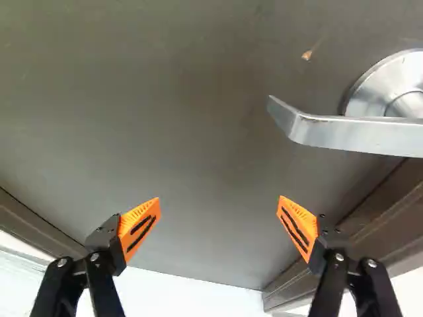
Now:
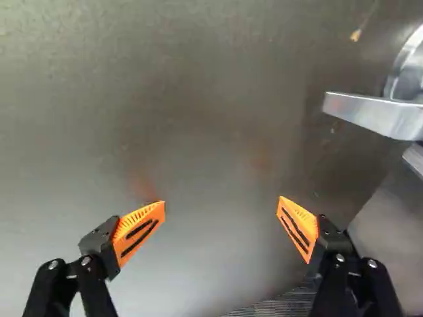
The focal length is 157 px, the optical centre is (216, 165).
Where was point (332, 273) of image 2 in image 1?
on the gripper
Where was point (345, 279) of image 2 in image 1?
on the gripper
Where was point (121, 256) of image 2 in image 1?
on the gripper
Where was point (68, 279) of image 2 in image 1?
on the gripper
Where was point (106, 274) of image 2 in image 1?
on the gripper
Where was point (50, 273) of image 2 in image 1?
on the gripper
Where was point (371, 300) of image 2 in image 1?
on the gripper
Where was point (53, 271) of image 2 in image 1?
on the gripper
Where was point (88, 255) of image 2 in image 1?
on the gripper
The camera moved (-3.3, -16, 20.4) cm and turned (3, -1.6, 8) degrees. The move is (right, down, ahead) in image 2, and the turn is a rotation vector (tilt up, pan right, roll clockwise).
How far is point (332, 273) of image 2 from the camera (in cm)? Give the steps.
In image 1: it moves with the camera, so can't triangulate
Estimated depth ≈ 9.3 cm
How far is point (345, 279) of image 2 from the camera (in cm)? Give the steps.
In image 1: it moves with the camera, so can't triangulate
Estimated depth ≈ 8.9 cm
